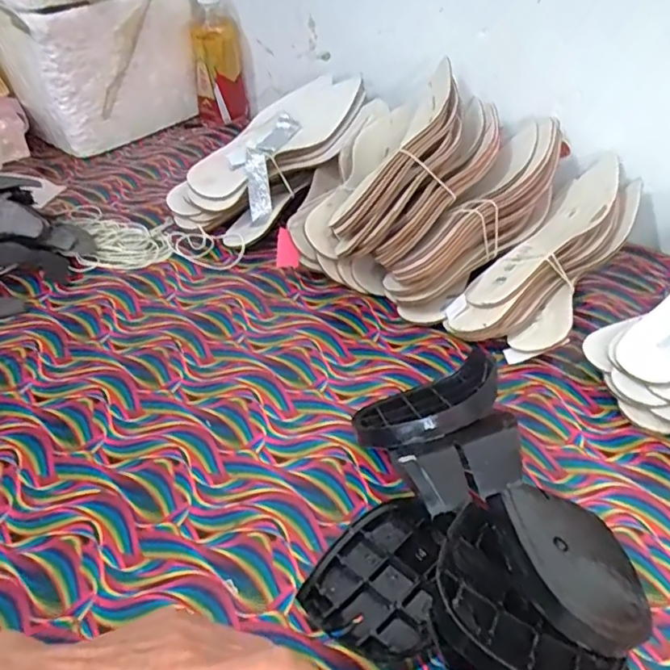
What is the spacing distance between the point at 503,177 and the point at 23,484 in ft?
1.753

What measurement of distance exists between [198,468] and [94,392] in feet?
0.412

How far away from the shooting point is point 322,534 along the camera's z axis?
410mm

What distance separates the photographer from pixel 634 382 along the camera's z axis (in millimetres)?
467

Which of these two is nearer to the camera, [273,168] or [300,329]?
[300,329]

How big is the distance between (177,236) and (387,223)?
0.866 feet

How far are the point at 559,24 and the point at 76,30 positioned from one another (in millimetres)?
573

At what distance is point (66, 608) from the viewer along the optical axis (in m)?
0.368

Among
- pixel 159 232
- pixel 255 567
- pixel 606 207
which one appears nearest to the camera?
pixel 255 567

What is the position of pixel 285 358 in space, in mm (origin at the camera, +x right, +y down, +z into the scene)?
(-46, 22, 534)

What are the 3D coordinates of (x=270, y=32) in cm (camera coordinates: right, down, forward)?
(-10.4, -49.1, 94.5)

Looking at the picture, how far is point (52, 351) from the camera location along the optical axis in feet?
1.783

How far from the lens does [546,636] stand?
32.3 centimetres

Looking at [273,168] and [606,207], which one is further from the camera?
[273,168]

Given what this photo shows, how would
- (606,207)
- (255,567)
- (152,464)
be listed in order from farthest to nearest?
1. (606,207)
2. (152,464)
3. (255,567)

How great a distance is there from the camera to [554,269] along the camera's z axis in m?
0.558

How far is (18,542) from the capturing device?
404mm

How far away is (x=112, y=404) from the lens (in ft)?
1.617

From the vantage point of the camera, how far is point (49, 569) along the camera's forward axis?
0.392 m

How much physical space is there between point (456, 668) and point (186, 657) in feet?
0.507

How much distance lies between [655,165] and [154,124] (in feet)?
2.310

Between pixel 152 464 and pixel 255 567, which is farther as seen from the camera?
pixel 152 464

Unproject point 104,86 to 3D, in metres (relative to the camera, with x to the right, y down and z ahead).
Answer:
(-0.328, -0.353, 0.829)
